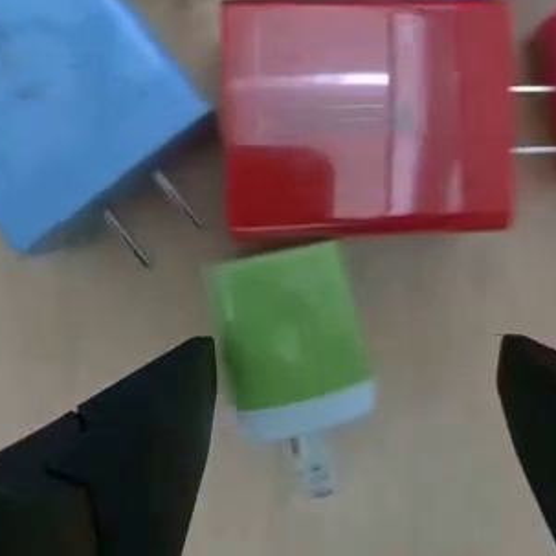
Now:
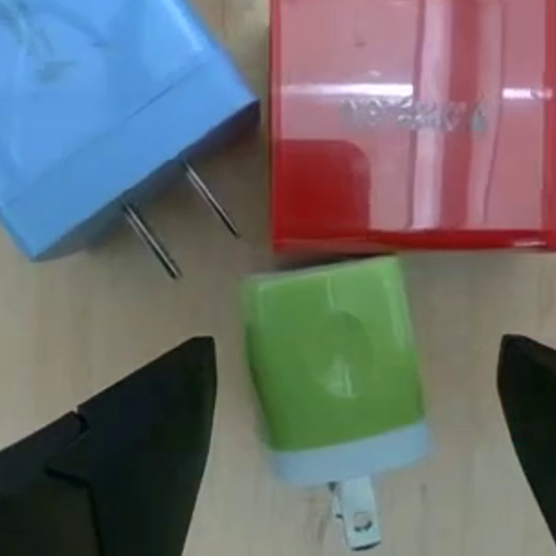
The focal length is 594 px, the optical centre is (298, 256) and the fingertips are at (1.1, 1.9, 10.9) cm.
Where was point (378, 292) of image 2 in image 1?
[325, 272]
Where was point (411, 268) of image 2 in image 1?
[351, 251]
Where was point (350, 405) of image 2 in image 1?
[304, 368]
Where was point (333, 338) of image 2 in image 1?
[286, 313]
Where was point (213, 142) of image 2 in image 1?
[175, 147]
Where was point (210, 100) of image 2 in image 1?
[169, 110]
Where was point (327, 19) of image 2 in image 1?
[272, 38]
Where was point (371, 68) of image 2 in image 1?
[313, 80]
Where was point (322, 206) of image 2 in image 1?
[274, 200]
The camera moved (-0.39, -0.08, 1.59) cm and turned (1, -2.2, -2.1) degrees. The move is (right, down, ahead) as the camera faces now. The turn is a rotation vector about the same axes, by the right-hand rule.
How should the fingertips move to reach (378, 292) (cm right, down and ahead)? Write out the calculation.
Match in image 1: (325, 272)
Lens distortion: small
Without the rotation = (325, 272) rotated by (-1, 2.2, 2.1) degrees = (347, 284)
Shift in x = 347 − 378 = -31 px
Pixels from centre = 347 − 298 = 49 px
Depth = (focal length × move right − pixels from centre × move ahead) / shift = (594 × (-0.39) − 49 × 1.59) / (-31) = (-231.66 − 77.91) / (-31) = -309.57 / (-31) = 10.0 cm
Right of the camera = (x − centre x) × depth / focal length = (378 − 298) × 10.0 / 594 = 1.3 cm
Down from the camera = (y − centre y) × depth / focal length = (292 − 256) × 10.0 / 594 = 0.6 cm
From the fingertips = (right, down, depth) − fingertips = (1.3, 0.6, 10.0) − (1.1, 1.9, 10.9) = (0.2, -1.3, -0.9) cm
Between the fingers? maybe
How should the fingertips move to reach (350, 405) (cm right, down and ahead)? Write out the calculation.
Match in image 1: (304, 368)
Lens distortion: small
Without the rotation = (304, 368) rotated by (-1, 2.2, 2.1) degrees = (323, 379)
Shift in x = 323 − 350 = -27 px
Pixels from centre = 323 − 298 = 25 px
Depth = (focal length × move right − pixels from centre × move ahead) / shift = (594 × (-0.39) − 25 × 1.59) / (-27) = (-231.66 − 39.75) / (-27) = -271.41 / (-27) = 10.1 cm
Right of the camera = (x − centre x) × depth / focal length = (350 − 298) × 10.1 / 594 = 0.9 cm
Down from the camera = (y − centre y) × depth / focal length = (405 − 256) × 10.1 / 594 = 2.5 cm
From the fingertips = (right, down, depth) − fingertips = (0.9, 2.5, 10.1) − (1.1, 1.9, 10.9) = (-0.2, 0.6, -0.8) cm
Between the fingers? yes
